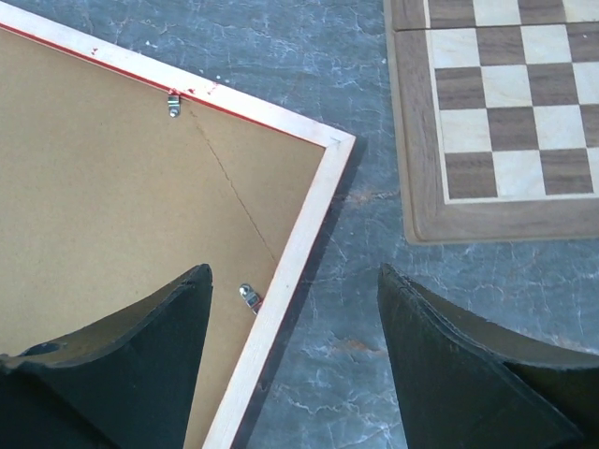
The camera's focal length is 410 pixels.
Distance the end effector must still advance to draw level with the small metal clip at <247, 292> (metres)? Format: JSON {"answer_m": 0.049}
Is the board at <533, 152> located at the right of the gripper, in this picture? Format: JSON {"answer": true}
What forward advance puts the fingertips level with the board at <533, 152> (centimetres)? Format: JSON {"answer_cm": 11.9}
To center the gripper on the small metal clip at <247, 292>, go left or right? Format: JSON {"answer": "left"}
